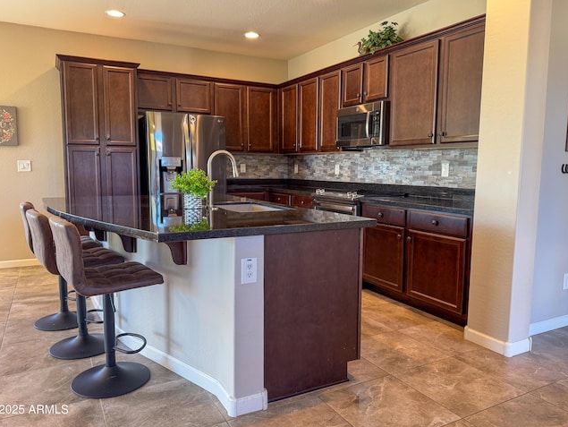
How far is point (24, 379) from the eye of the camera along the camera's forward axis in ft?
7.51

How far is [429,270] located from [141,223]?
2200 mm

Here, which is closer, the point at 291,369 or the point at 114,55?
the point at 291,369

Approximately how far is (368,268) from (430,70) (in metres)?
1.76

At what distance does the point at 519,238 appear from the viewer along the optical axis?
2.61m

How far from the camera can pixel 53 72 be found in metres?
4.72

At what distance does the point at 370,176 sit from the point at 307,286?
2.82m

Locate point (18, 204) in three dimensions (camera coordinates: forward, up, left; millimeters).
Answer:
(4681, 99, 2928)

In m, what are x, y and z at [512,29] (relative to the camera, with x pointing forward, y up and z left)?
(2.55, 1.10, -1.36)

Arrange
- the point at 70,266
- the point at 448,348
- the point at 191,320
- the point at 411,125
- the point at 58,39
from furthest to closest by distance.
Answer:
the point at 58,39 → the point at 411,125 → the point at 448,348 → the point at 191,320 → the point at 70,266

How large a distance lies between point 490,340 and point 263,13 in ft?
11.5

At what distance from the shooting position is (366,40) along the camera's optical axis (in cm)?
415

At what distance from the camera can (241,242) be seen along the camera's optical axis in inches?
73.5

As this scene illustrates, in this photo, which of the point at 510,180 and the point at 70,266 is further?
the point at 510,180

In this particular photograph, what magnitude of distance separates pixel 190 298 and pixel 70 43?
3.97m

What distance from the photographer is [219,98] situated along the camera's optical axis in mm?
5341

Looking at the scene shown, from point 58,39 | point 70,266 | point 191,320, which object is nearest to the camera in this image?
point 70,266

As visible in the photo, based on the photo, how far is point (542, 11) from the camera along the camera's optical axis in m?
2.48

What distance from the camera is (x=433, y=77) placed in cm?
342

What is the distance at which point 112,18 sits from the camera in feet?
14.2

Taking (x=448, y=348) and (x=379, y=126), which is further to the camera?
(x=379, y=126)

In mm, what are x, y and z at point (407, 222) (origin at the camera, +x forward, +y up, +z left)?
(3388, -71, -984)

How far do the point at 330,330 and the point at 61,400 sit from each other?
1372 millimetres
